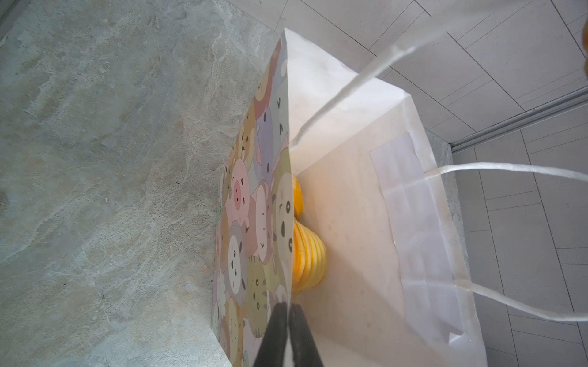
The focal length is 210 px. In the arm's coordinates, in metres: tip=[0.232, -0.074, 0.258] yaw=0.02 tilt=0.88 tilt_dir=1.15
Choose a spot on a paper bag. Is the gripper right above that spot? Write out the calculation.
Paper bag: at (386, 310)
Going straight down, the gripper lands at: (258, 300)
Error right in the image ~ 0.131 m
Error up in the image ~ -0.020 m
Image right, in the arm's axes = (cos(yaw), sin(yaw)) = (cos(0.02), sin(0.02)) = (1.000, 0.020)
Image up, in the arm's axes = (-sin(yaw), cos(yaw)) = (-0.020, 1.000)
Move = error right * image right + error up * image up = 0.131 * (1.000, 0.020) + (-0.020) * (-0.020, 1.000) = (0.131, -0.017) m
Goal = tip + move = (0.232, -0.074) + (0.131, -0.017) = (0.363, -0.091) m
Length of the move = sqrt(0.131**2 + (-0.017)**2) = 0.132 m
Lined up (within 0.02 m)? 0.132 >= 0.02, so no
